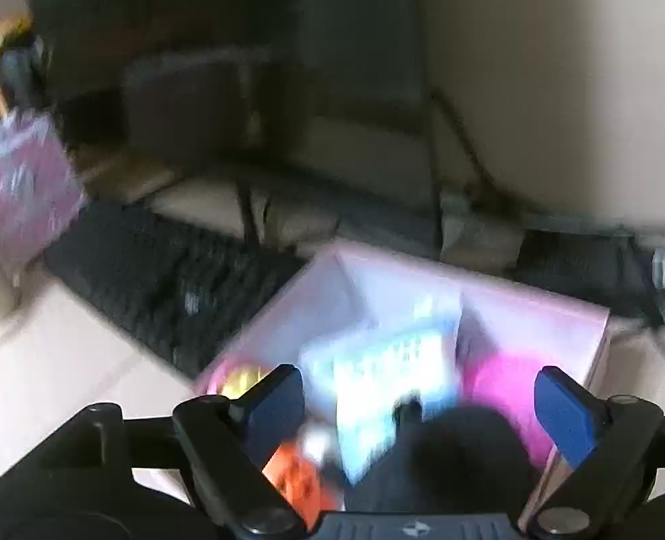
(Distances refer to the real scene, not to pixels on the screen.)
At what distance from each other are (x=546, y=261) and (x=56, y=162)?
0.607m

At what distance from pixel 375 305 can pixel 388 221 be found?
0.064 meters

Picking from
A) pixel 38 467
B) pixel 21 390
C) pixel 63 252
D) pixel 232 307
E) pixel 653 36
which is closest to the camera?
pixel 38 467

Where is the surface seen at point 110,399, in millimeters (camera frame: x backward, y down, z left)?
(-389, 110, 194)

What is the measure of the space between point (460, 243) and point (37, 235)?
0.554 metres

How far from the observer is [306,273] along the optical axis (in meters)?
0.330

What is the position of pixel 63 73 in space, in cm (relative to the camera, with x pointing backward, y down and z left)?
(-58.3, -26.2, 38.6)

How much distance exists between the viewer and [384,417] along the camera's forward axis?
0.245m

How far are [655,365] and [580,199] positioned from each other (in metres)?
0.133

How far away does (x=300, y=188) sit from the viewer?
13.68 inches

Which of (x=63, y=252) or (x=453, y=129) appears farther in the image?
(x=63, y=252)

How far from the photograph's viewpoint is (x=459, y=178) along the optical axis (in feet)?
1.291

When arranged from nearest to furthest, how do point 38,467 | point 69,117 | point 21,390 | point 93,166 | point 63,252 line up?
1. point 38,467
2. point 21,390
3. point 63,252
4. point 69,117
5. point 93,166

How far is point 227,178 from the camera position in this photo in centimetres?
41.5

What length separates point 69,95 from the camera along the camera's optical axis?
606 mm

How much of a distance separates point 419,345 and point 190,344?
190 millimetres

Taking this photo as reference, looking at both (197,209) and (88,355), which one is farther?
(197,209)

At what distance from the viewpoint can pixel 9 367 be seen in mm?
462

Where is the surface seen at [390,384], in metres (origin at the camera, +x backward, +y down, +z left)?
(-0.255, 0.060, -0.029)

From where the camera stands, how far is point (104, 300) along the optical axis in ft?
1.481

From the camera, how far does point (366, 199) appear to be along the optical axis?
0.984 feet

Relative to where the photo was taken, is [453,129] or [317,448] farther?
[453,129]

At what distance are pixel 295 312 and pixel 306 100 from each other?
13.3cm
